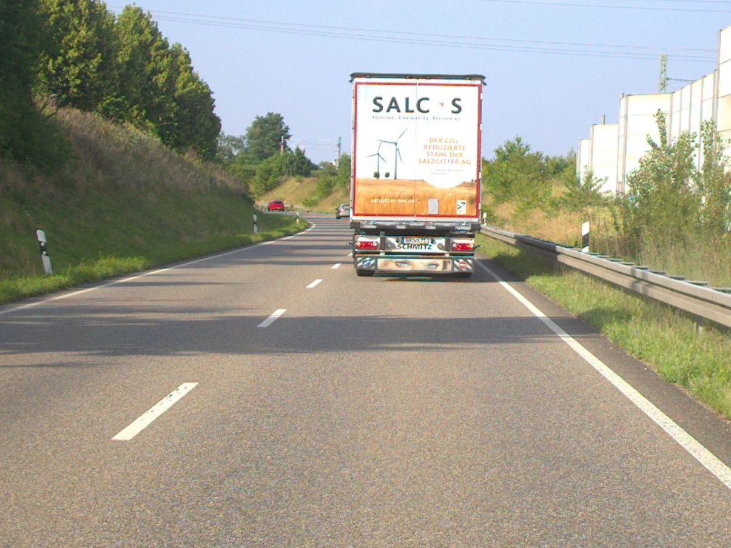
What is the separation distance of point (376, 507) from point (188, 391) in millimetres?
6311

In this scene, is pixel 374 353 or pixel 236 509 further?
pixel 374 353

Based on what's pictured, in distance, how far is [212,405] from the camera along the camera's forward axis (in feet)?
50.8

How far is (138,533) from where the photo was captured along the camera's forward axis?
959cm

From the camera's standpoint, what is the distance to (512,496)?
10829 mm

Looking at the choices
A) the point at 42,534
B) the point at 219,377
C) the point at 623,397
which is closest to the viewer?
the point at 42,534

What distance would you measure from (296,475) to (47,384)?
5.95m

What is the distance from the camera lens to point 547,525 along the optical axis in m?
9.95

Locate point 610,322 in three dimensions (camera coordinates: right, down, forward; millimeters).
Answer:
(3043, 606, 25766)

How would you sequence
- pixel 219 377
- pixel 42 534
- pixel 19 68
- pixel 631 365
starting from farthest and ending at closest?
pixel 19 68 → pixel 631 365 → pixel 219 377 → pixel 42 534

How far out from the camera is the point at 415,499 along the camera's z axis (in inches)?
419

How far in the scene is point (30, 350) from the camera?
20790 millimetres

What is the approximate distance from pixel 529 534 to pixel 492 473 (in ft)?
7.52

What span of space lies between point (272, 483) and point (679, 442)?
10.6 ft

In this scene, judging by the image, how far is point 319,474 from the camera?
38.3ft

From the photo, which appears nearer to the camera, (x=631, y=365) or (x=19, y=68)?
(x=631, y=365)

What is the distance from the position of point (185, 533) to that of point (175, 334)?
13.8 meters

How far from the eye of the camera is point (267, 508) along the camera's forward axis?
34.3 feet

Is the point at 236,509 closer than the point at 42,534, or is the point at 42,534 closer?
the point at 42,534

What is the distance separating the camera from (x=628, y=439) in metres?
13.5

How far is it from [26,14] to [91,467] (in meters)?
56.0

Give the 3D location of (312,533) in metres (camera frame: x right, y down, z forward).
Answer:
(-0.25, 1.19, 9.67)

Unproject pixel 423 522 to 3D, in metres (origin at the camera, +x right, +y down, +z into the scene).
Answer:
(0.28, 1.19, 10.01)
